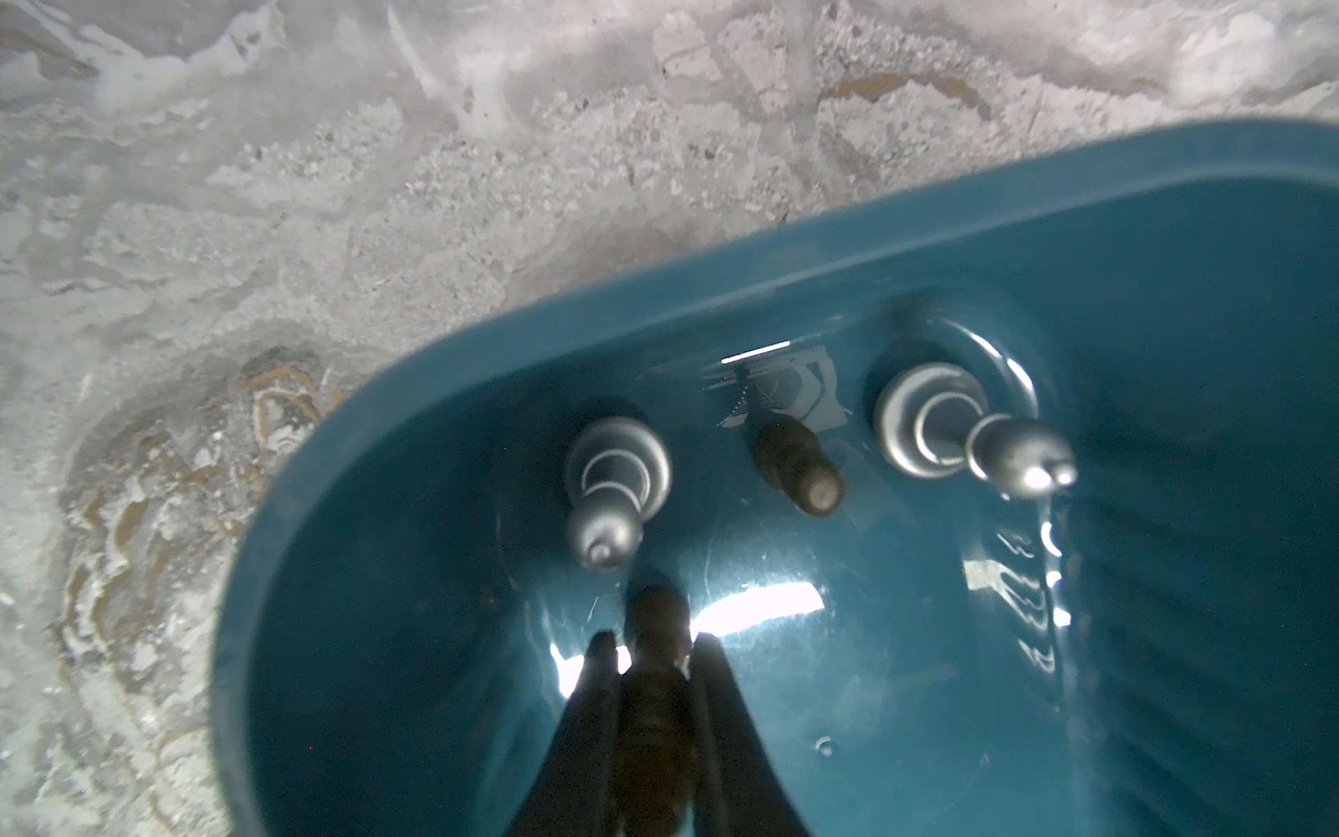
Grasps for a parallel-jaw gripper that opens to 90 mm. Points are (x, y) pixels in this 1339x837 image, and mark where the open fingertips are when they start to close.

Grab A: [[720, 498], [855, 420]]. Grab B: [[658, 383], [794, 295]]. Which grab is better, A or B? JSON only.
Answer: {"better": "A", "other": "misses"}

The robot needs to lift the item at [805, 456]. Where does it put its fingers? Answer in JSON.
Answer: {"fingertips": [[727, 458], [849, 455]]}

